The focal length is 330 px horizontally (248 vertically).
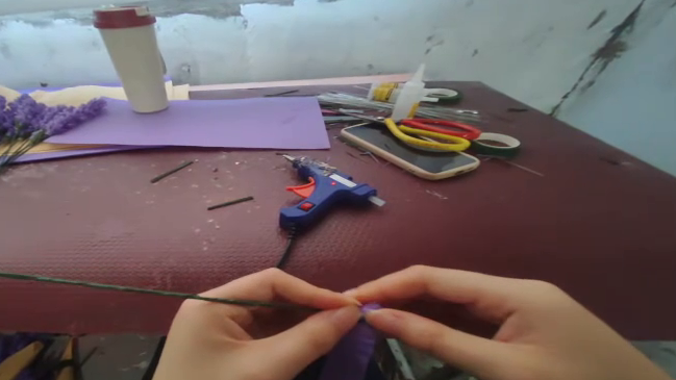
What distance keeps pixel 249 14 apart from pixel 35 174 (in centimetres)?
57.1

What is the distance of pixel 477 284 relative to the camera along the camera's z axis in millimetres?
170

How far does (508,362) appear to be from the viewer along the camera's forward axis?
0.149m

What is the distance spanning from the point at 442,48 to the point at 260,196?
27.94 inches

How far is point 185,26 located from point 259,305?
734 millimetres

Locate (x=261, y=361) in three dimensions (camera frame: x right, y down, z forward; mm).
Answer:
(-30, 94, 132)

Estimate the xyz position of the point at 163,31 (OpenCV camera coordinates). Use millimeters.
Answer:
(-339, -428, 599)

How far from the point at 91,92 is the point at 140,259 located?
20.32 inches

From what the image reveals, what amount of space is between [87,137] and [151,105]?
0.137m

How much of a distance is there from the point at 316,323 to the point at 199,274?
0.451ft

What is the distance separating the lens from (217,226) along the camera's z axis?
29.6 cm

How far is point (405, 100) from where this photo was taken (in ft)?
1.722

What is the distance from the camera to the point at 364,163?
0.431 metres

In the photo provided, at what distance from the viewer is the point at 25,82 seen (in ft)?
1.904

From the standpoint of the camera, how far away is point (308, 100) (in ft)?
1.926

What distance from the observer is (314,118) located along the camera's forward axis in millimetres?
521

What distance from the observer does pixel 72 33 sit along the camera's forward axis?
542mm

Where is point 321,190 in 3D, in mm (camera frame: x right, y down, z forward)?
(-17, 1, 337)
